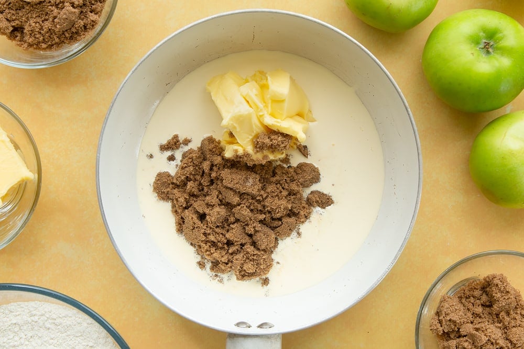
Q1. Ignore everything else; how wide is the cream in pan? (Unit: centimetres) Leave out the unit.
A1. 18.3

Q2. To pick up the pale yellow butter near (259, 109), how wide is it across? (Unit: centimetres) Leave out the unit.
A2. 7.0

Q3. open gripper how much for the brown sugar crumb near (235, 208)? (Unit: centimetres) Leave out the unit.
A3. 11.3

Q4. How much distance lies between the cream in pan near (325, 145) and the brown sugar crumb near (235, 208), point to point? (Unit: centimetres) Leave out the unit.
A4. 8.3

